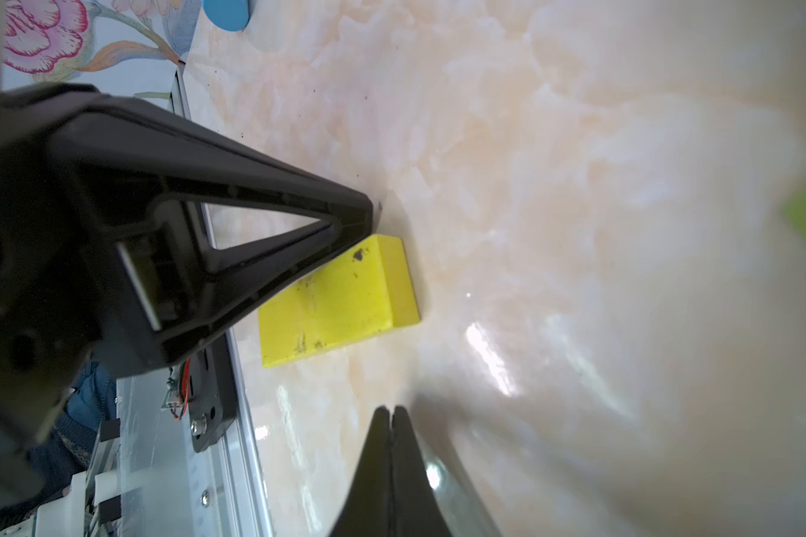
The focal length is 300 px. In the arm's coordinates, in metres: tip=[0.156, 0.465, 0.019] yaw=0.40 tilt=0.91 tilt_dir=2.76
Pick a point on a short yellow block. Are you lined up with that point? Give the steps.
Short yellow block: pixel (352, 300)
Where the gripper would land if lowered vertically: (412, 424)
Gap right in the image ≈ -0.012 m
Gap up in the image ≈ 0.038 m
Image right, in the arm's axes = (cos(yaw), sin(yaw)) = (cos(0.40), sin(0.40)) = (0.921, 0.389)
Image up, in the arm's axes = (-sin(yaw), cos(yaw)) = (-0.389, 0.921)
Move = gap right * image right + gap up * image up = -0.012 * (0.921, 0.389) + 0.038 * (-0.389, 0.921) = (-0.026, 0.030) m
New position = tip + move = (0.156, 0.465) + (-0.026, 0.030) = (0.130, 0.495) m
Distance to move = sqrt((-0.026)^2 + 0.030^2) = 0.040 m
Lined up (within 0.02 m)? 0.040 >= 0.02, so no
